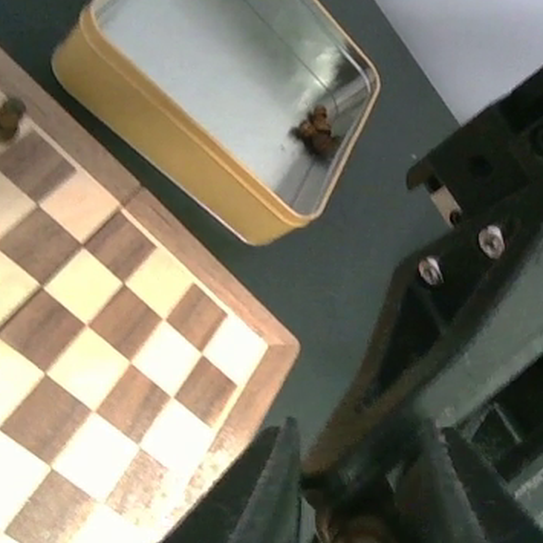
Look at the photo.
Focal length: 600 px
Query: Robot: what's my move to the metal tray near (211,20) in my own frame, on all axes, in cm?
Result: left 11.9cm, up 3.2cm and forward 41.5cm
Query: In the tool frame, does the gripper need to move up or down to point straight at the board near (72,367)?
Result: down
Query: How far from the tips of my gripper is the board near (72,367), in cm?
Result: 24.0cm
